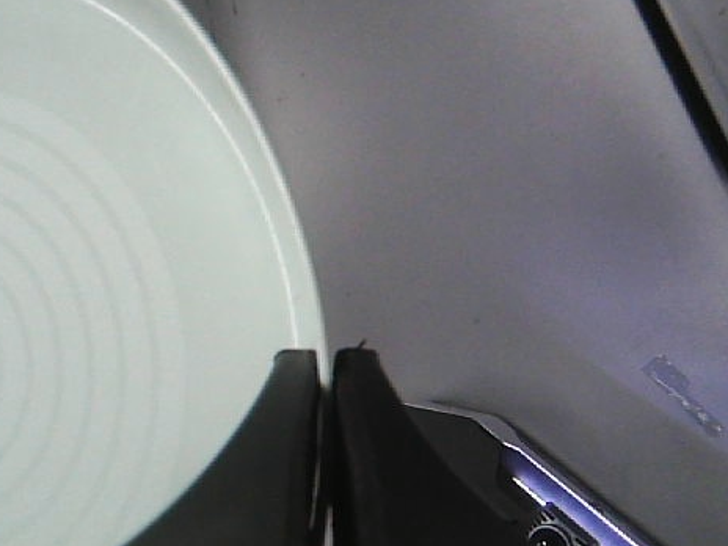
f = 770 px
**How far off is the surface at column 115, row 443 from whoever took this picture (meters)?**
0.155 m

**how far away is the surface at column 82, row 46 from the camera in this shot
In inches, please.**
6.0 in

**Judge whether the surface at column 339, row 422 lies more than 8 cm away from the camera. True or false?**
true

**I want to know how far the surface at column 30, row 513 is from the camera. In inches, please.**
6.3 in

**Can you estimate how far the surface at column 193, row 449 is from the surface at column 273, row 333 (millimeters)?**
28 mm

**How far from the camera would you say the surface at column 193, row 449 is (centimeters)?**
15.1 cm

